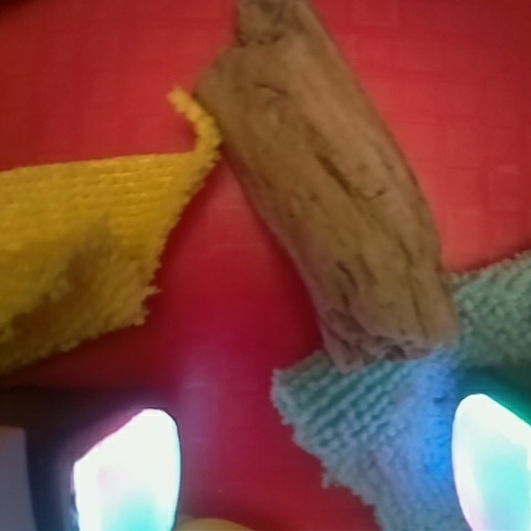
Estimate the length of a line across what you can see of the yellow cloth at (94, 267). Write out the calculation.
Real size ≈ 3.1 cm
Endpoints: (50, 164), (120, 328)
Size in the image = sqrt((120 - 50)^2 + (328 - 164)^2) = 178 px
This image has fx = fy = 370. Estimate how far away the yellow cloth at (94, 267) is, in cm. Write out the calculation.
Distance from the camera = focal length * real size / size in the image = 370 * 3.1 / 178 = 6.4 cm
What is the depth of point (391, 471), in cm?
6.2
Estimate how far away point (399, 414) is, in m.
0.061
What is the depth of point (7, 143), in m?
0.063
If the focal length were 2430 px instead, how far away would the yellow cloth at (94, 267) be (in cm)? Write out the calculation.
Distance from the camera = focal length * real size / size in the image = 2430 * 3.1 / 178 = 42.3 cm
